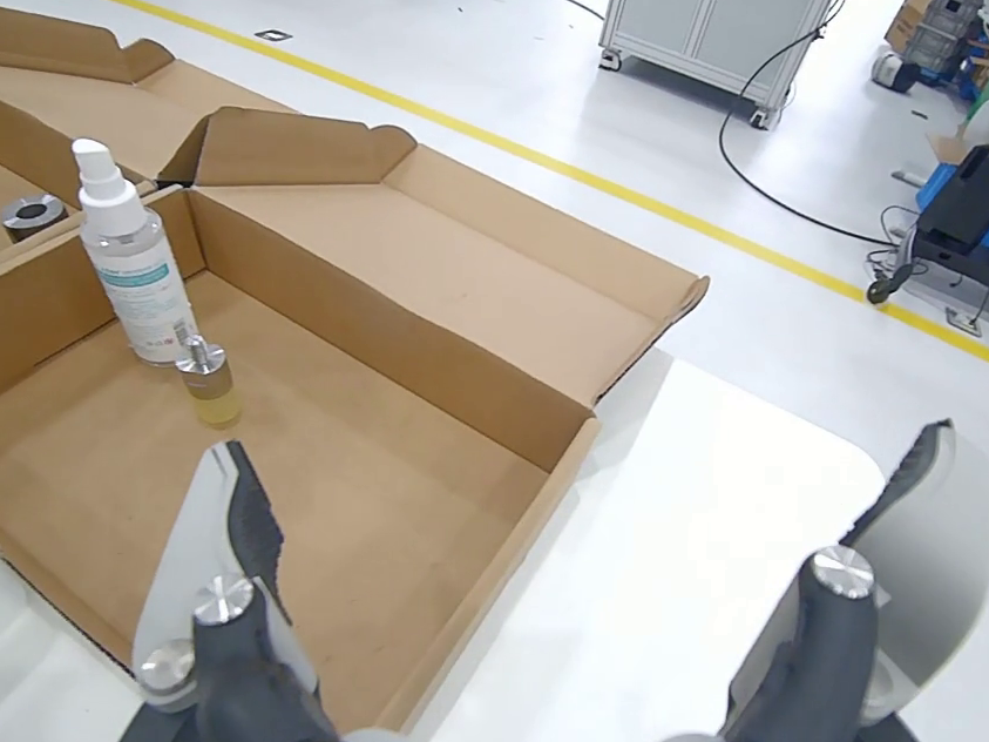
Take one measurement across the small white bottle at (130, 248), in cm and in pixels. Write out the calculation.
Actual size ≈ 4.2 cm
Opposite edges: (94, 266), (165, 233)
Size in pixels = √((165 − 94)² + (266 − 233)²) = 78 px
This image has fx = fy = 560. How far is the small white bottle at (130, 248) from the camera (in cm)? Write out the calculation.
Distance = focal length × actual size / size in pixels = 560 × 4.2 / 78 = 30.2 cm
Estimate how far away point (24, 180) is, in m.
0.44
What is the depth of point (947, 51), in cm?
327.2
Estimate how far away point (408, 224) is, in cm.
46.9
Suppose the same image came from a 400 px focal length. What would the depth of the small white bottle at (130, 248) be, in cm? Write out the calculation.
Distance = focal length × actual size / size in pixels = 400 × 4.2 / 78 = 21.5 cm
